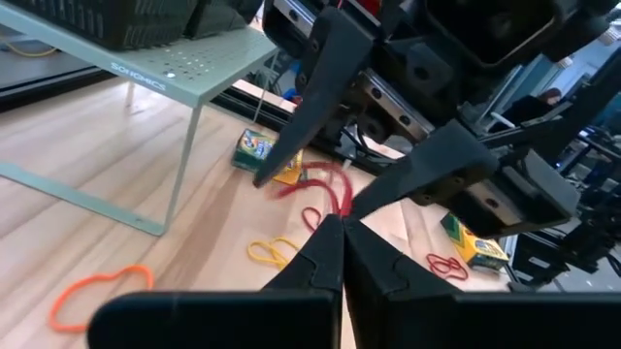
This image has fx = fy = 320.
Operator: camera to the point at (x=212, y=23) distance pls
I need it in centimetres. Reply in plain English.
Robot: In camera coordinates, the point at (x=212, y=23) has a depth of 34.8 cm.
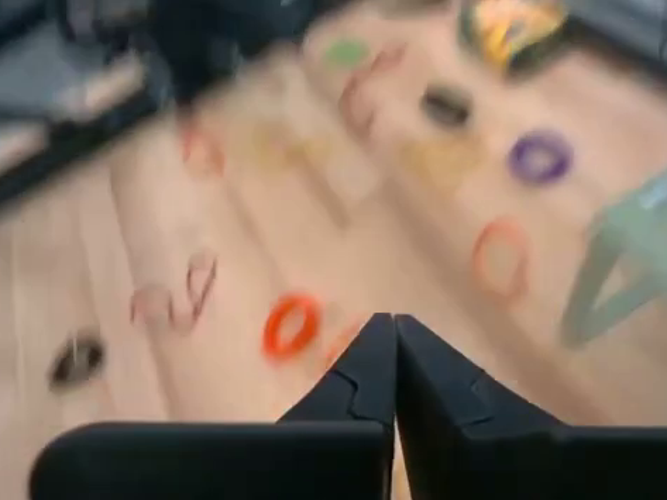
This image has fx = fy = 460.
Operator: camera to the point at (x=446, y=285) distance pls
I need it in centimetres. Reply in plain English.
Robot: In camera coordinates, the point at (x=446, y=285) has a depth of 36.9 cm.
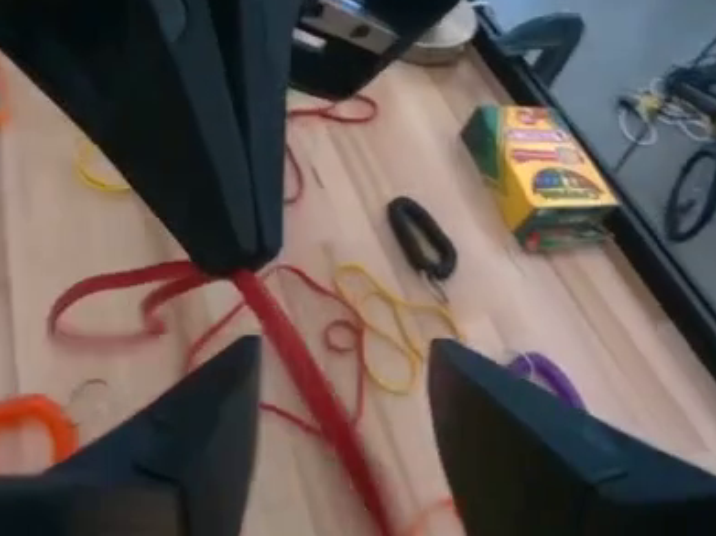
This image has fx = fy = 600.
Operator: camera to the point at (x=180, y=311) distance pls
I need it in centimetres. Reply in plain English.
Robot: In camera coordinates, the point at (x=180, y=311) has a depth of 29.6 cm.
